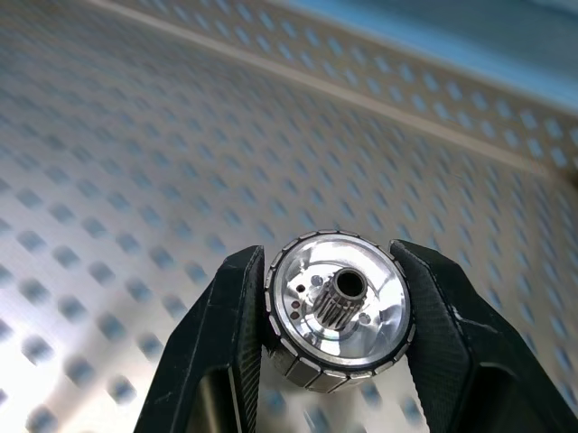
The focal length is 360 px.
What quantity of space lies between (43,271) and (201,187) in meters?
0.07

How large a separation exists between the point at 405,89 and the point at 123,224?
0.18 meters

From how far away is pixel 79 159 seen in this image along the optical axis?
6.40 inches

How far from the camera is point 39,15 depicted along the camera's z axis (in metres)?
0.23

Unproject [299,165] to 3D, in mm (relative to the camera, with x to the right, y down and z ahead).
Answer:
(8, -27, 186)

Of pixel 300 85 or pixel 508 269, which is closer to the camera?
pixel 508 269

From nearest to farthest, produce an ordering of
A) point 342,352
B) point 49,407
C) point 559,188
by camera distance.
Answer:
point 342,352 < point 49,407 < point 559,188

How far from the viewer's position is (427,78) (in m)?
0.22

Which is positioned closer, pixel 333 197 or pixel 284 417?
pixel 284 417

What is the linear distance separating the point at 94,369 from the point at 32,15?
0.23 meters

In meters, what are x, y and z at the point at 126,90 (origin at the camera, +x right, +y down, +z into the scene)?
(-0.088, -0.071, 0.198)

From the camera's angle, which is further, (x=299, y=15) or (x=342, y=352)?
(x=299, y=15)

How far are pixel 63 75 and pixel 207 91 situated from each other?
0.260ft

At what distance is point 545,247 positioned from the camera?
18.2 cm

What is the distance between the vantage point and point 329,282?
3.13 inches

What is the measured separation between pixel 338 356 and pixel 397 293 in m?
0.02

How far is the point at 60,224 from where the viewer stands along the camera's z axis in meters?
0.14

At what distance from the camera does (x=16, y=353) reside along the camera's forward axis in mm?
112

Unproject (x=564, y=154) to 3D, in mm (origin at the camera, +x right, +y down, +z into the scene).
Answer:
(175, -39, 218)

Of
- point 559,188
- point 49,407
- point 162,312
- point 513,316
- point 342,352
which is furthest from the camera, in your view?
point 559,188

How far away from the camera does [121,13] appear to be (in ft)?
0.81

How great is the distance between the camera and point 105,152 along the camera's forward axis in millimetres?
168
